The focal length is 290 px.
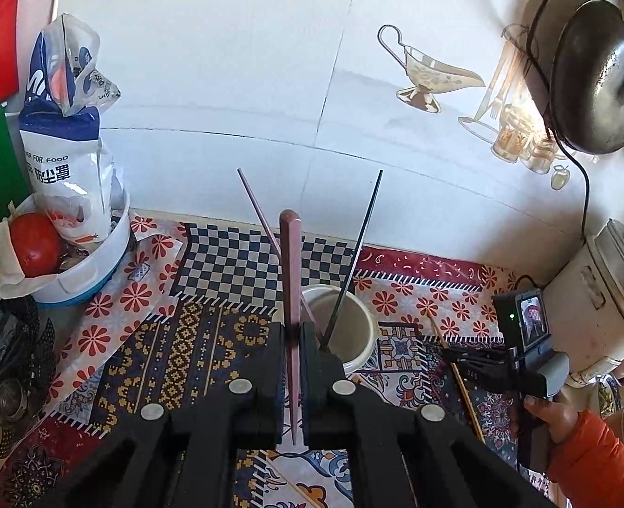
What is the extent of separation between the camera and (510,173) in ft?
1.039

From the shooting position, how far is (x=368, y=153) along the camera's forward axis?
310 mm

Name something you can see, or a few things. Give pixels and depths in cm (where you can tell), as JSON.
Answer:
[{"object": "reddish-brown chopstick", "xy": [290, 267], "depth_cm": 10.4}, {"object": "pink chopstick", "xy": [259, 214]}, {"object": "metal steamer", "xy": [14, 388]}, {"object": "black chopstick", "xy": [358, 248]}, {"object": "white cup", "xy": [356, 332], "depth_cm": 26.6}, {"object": "white bowl", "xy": [107, 257], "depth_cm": 24.6}]

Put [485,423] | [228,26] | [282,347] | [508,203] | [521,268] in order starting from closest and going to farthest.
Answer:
[282,347]
[228,26]
[485,423]
[508,203]
[521,268]

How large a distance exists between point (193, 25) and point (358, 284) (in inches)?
15.19

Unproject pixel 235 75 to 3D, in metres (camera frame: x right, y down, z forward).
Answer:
(-0.074, -0.181, 0.240)

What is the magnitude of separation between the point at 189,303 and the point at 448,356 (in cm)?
35.9

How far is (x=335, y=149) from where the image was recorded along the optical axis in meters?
0.308

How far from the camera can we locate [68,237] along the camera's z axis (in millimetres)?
214

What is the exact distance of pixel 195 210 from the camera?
364 millimetres

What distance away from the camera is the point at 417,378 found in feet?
1.072

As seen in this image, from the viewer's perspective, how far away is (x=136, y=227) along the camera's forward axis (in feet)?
0.970

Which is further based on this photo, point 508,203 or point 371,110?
point 508,203

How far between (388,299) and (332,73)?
0.997 ft

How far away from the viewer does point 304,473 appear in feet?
0.733

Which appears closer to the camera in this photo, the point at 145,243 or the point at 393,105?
the point at 393,105

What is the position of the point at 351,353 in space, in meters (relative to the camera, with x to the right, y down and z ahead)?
(0.039, 0.093, 0.257)

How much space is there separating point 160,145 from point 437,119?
32.3 cm
